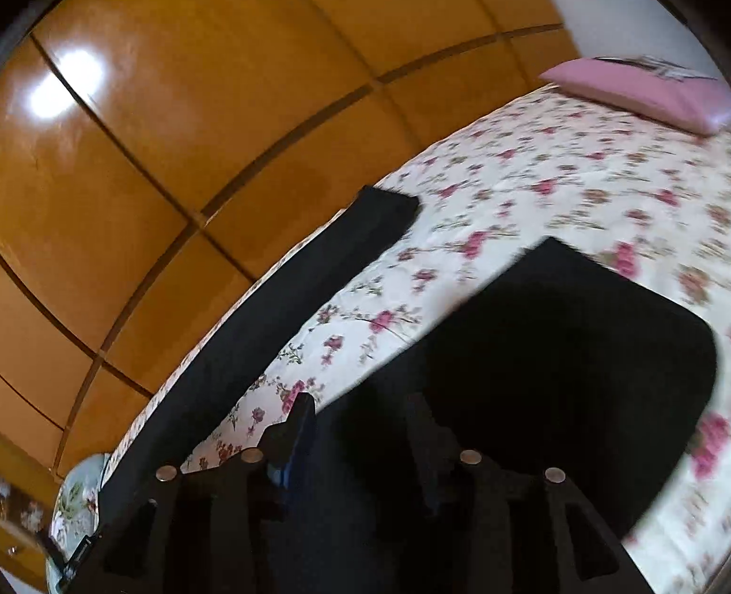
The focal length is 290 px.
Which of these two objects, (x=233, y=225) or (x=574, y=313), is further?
(x=233, y=225)

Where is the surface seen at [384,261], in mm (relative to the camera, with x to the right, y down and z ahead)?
(18, -35, 278)

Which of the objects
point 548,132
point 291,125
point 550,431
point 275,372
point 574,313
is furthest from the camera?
point 291,125

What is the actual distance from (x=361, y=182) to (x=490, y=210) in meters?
0.302

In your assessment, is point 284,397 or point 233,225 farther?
point 233,225

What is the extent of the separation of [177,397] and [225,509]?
363 mm

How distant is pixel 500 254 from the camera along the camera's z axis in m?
0.197

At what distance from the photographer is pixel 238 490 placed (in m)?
0.056

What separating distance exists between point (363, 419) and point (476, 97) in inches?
24.79

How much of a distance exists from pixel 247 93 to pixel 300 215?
23.9cm

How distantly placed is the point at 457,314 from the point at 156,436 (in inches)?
15.64

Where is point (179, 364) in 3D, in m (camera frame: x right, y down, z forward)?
(-0.388, 0.133, 0.504)

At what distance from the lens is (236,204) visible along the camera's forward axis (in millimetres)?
430

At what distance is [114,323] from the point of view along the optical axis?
41.5cm

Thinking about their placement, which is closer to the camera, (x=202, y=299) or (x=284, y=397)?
(x=284, y=397)

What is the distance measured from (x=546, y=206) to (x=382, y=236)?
161 mm

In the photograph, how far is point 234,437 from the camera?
235mm

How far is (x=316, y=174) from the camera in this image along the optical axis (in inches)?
18.00

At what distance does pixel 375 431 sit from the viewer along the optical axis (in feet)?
0.515

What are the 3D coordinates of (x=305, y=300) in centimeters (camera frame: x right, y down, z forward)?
(-6.0, 0.3, 28.4)

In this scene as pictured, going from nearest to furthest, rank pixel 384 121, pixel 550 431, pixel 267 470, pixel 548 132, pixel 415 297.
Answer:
pixel 267 470
pixel 550 431
pixel 415 297
pixel 548 132
pixel 384 121

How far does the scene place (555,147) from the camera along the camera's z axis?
262 mm

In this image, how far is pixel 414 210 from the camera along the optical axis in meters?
0.287
